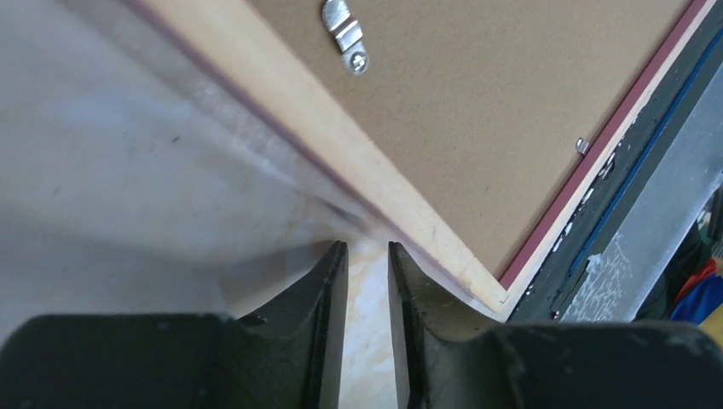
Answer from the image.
**Question:** How far is the metal clip at pixel (x=342, y=25) in front of your fingers, counting only the direction they point in cm? Roughly is fine. Spell it out.
**Answer:** two centimetres

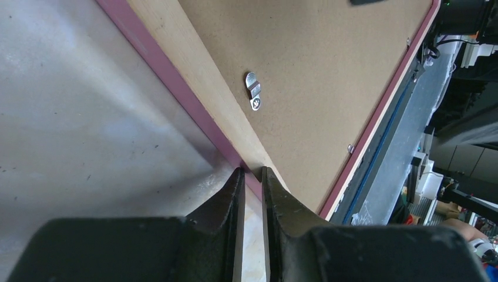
**Question:** How far is the brown backing board at pixel (x=322, y=48) in front of your fingers, counting only the direction they point in cm? Roughly is fine. Spell it out.
**Answer:** ten centimetres

